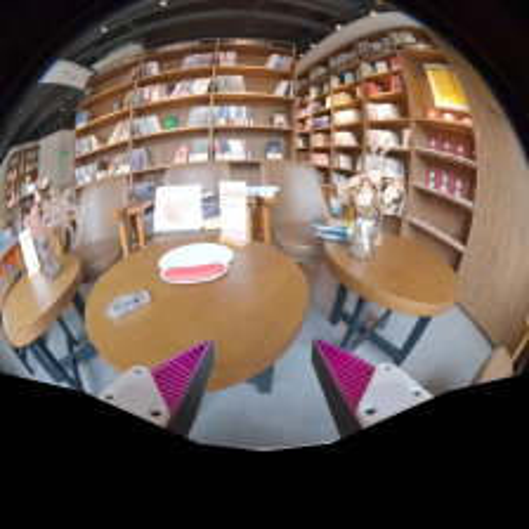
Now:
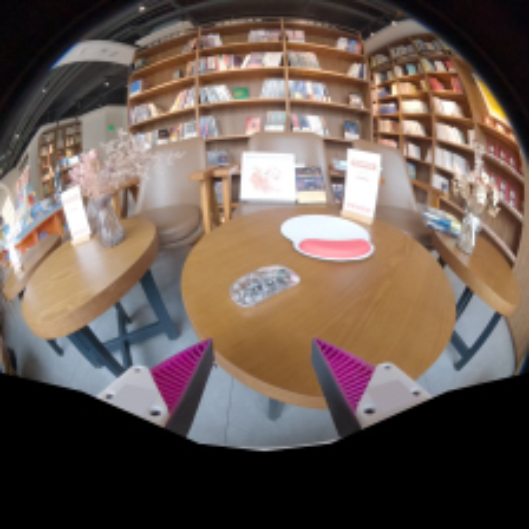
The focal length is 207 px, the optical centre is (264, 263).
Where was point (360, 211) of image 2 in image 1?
[235, 235]
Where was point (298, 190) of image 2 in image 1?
[204, 218]
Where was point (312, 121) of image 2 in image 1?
[234, 146]
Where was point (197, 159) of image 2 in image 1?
[120, 196]
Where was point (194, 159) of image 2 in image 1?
[119, 196]
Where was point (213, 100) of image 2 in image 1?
[145, 131]
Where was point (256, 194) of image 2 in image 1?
[167, 225]
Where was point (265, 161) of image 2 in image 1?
[176, 194]
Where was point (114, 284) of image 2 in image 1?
[52, 307]
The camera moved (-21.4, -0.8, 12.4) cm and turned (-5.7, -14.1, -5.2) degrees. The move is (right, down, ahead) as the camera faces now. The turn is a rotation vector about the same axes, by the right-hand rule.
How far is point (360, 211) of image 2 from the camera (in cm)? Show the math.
Same point in image 1: (235, 235)
Lens distortion: too large to triangulate
Depth ≈ 58.5 cm
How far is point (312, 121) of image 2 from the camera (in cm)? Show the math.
Same point in image 1: (234, 146)
Lens distortion: too large to triangulate
Depth ≈ 164.0 cm
